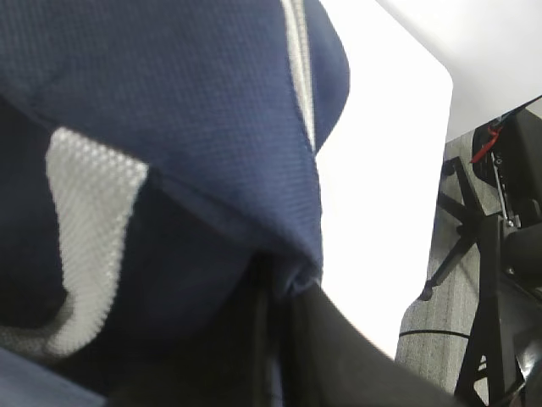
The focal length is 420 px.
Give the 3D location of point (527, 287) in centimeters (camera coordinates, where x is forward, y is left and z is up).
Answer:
(52.8, -32.1, -12.2)

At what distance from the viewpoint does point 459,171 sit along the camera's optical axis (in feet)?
5.763

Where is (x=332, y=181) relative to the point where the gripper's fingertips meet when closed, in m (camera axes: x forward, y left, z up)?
(0.332, -0.065, 0.041)

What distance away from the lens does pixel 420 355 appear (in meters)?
1.371

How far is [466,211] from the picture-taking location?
1.657 m

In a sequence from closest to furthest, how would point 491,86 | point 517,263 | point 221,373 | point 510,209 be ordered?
point 221,373 < point 517,263 < point 491,86 < point 510,209

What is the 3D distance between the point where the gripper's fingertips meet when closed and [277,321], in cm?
2.9

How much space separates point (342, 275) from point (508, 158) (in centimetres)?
115.9

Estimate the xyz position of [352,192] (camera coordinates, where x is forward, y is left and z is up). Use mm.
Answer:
(463, -91, -3)

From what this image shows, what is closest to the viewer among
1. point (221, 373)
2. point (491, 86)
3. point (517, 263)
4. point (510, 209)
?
point (221, 373)

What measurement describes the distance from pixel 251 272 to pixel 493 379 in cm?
50.1

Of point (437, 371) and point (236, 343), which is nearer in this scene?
point (236, 343)

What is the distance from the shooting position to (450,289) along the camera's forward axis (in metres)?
1.577

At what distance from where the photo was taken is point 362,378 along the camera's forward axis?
0.062 metres

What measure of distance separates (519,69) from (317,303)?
761 mm

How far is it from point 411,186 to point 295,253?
0.457m

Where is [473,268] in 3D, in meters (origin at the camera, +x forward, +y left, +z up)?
(1.691, -0.816, -0.317)

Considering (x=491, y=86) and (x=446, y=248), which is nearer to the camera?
(x=491, y=86)

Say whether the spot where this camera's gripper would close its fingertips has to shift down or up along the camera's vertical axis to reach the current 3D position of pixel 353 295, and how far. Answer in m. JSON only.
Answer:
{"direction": "down", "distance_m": 0.072}

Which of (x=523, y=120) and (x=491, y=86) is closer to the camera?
(x=491, y=86)

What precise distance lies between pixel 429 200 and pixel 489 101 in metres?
0.348

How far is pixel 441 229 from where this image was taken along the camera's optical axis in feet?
5.505

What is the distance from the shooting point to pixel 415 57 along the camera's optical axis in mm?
649

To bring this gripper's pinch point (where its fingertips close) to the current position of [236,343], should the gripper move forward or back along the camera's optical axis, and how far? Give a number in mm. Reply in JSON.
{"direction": "back", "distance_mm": 48}

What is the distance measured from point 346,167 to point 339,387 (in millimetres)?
425

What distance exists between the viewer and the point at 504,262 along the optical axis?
530mm

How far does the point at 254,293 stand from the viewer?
3.66 inches
